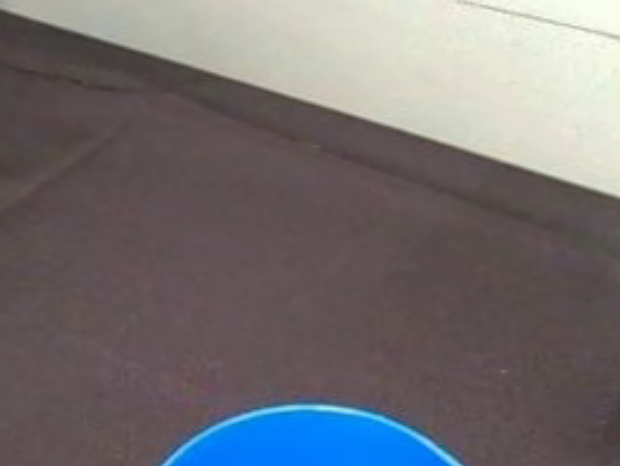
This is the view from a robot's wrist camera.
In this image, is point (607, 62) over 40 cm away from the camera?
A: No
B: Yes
B: Yes
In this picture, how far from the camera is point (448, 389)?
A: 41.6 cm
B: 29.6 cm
B: 29.6 cm
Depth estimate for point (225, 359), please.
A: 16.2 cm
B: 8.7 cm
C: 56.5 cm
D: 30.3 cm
D: 30.3 cm
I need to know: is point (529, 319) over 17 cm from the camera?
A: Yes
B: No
A: Yes
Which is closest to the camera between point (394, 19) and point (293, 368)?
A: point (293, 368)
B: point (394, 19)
A: point (293, 368)
